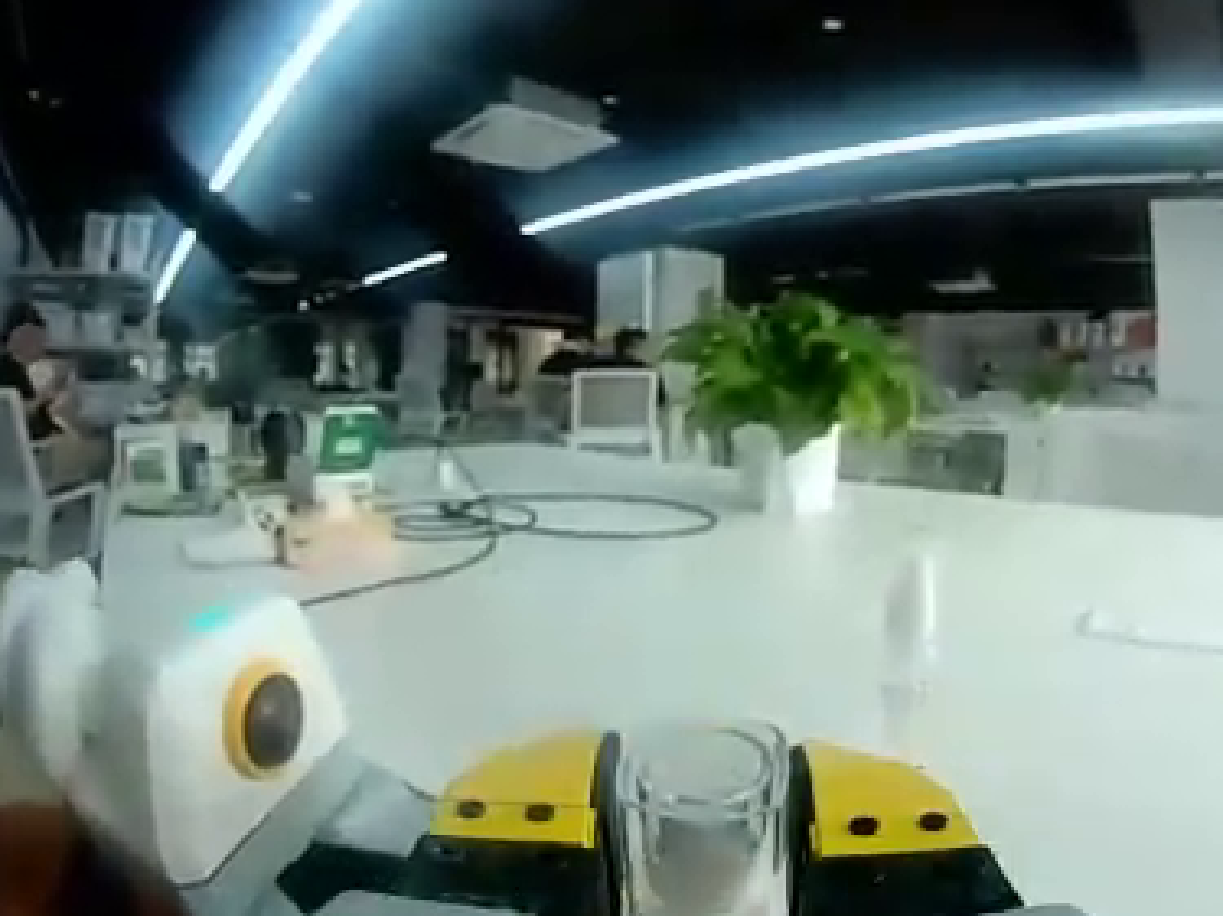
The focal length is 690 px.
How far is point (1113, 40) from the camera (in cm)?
251.8
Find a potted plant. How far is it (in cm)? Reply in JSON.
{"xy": [790, 373], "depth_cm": 88.1}
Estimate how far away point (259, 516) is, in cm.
59.1
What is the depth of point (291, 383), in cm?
468.9
